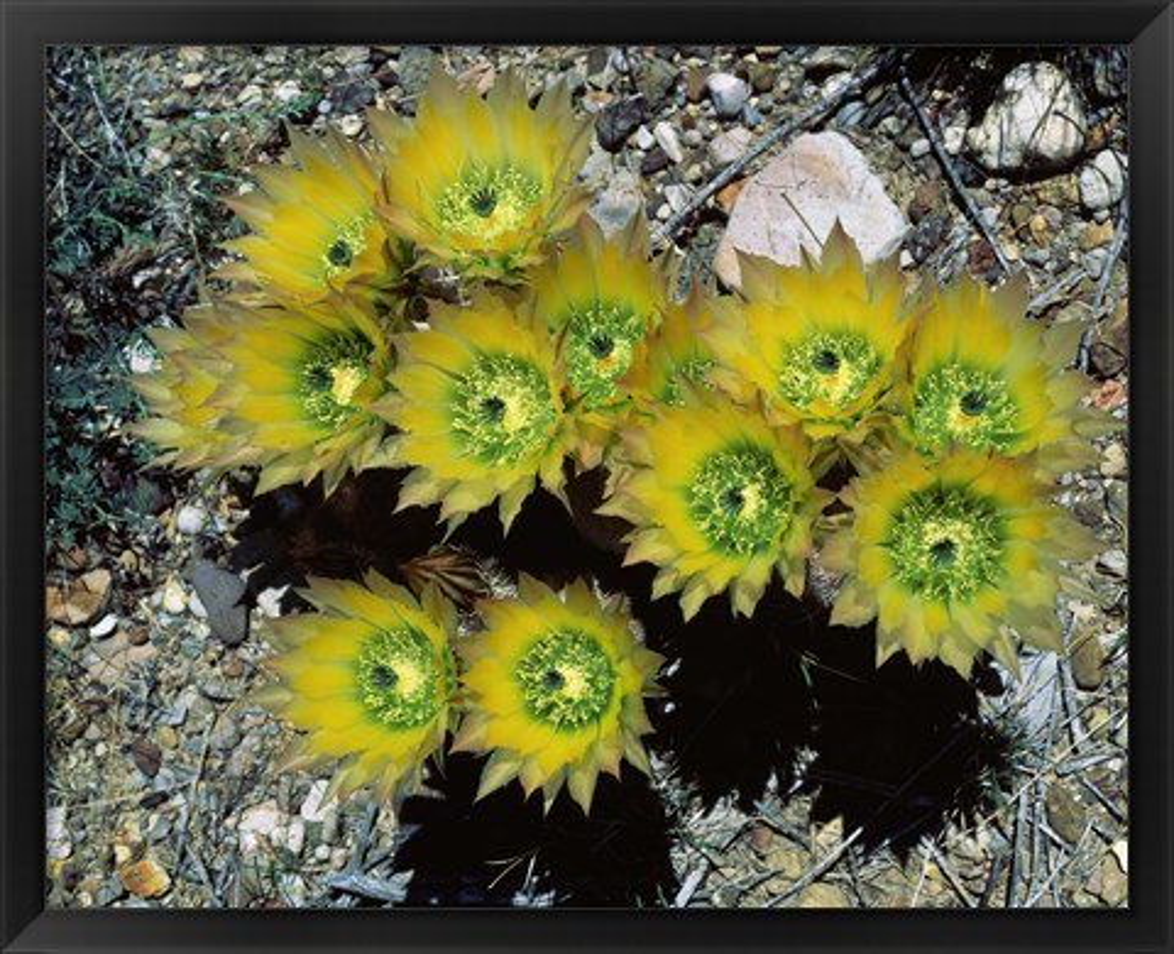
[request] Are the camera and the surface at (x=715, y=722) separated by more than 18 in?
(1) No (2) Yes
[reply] (2) Yes
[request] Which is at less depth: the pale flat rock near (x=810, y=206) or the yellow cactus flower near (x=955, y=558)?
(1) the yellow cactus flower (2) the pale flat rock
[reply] (1) the yellow cactus flower
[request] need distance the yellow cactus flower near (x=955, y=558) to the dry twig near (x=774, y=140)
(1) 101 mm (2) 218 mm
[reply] (2) 218 mm
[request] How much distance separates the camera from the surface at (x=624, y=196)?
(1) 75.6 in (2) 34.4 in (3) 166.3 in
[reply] (2) 34.4 in
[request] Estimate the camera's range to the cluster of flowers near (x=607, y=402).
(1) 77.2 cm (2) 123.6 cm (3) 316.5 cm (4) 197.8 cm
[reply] (1) 77.2 cm
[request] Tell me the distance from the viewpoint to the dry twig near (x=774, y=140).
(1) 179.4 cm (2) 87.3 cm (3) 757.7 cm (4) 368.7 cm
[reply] (2) 87.3 cm
